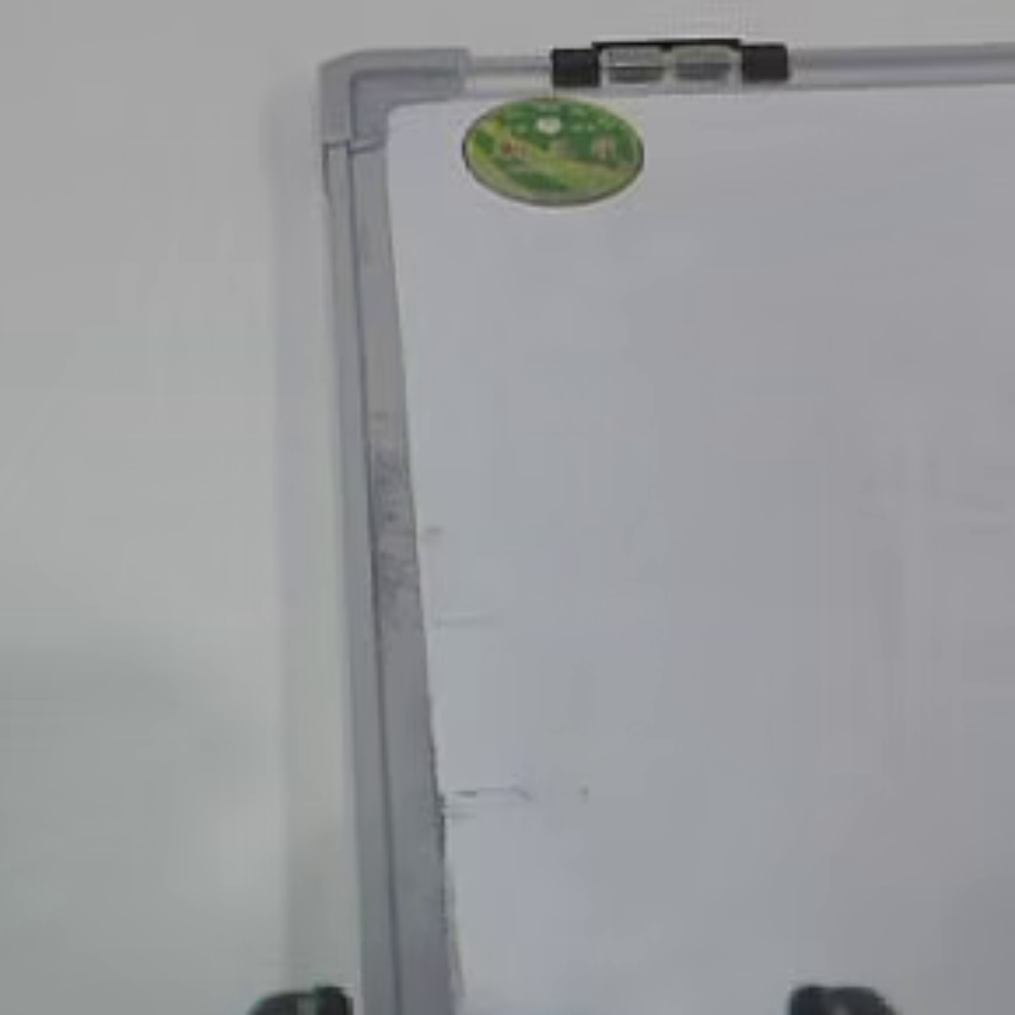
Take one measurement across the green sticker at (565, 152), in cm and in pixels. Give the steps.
True span ≈ 5.5 cm
Edge pixels: (463, 152), (642, 152)
Span in pixels = 642 - 463 = 179 px
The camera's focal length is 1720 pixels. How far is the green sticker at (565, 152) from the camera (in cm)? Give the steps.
Depth = focal length * true span / span in pixels = 1720 * 5.5 / 179 = 52.8 cm
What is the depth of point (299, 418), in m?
0.461
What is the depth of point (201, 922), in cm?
35.9
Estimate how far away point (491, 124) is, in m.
0.539
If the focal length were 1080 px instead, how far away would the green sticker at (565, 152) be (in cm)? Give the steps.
Depth = focal length * true span / span in pixels = 1080 * 5.5 / 179 = 33.2 cm
